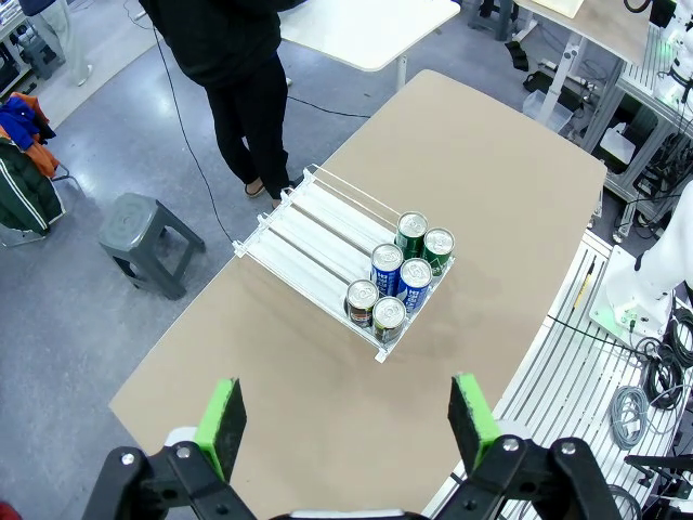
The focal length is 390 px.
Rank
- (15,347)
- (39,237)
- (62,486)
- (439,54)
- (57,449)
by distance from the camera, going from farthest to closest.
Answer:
(439,54), (39,237), (15,347), (57,449), (62,486)

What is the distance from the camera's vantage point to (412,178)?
0.858 metres

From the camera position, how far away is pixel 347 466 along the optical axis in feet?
2.019

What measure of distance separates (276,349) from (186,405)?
21.1cm

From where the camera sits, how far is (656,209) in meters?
1.590

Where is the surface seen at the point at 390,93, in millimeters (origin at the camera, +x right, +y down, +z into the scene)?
(262, -1041, 2247)

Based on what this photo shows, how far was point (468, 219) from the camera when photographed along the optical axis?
808 mm

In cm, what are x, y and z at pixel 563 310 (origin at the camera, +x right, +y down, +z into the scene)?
(52.0, 11.6, 83.6)

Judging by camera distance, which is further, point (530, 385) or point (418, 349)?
point (530, 385)

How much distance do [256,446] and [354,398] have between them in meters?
0.201

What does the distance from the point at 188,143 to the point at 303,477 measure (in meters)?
2.054

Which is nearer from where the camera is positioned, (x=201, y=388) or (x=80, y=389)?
(x=201, y=388)

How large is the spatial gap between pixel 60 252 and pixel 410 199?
6.940 ft

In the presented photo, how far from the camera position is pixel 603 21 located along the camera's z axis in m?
1.208

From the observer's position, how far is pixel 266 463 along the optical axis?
2.036 ft

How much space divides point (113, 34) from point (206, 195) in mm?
2778

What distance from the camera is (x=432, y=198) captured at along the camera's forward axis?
834 millimetres

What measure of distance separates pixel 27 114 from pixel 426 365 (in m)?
2.288

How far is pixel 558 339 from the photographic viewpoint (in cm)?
80.5

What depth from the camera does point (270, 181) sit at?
1.634m

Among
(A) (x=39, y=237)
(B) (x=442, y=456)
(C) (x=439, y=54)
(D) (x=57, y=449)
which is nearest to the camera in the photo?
(B) (x=442, y=456)

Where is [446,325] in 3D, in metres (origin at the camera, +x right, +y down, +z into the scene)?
(0.187, 0.120, 0.715)

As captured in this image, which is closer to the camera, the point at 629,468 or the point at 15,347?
the point at 629,468
